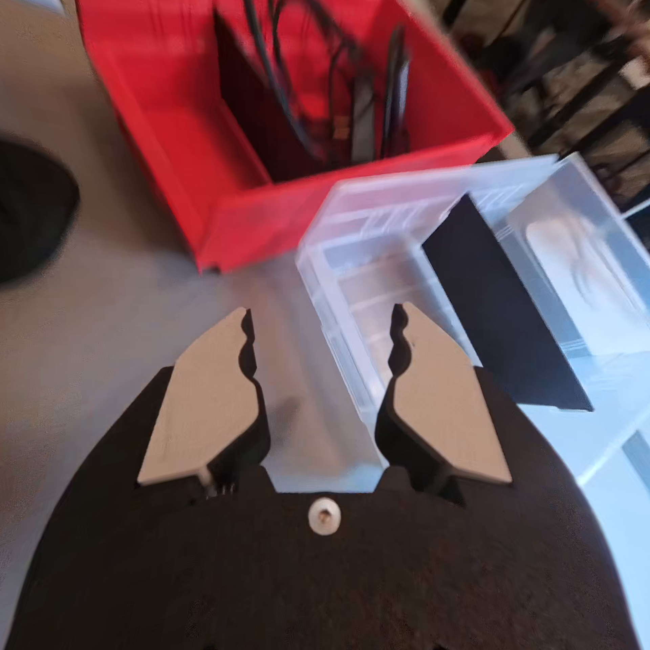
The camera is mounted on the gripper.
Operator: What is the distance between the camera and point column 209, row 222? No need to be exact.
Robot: 16 cm or so.
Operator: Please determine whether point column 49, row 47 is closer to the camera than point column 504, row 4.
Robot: Yes.
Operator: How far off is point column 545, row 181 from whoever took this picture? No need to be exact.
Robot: That's 30 cm.
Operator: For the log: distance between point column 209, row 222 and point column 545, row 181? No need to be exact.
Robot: Close to 35 cm.
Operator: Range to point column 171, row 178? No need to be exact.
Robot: About 19 cm.
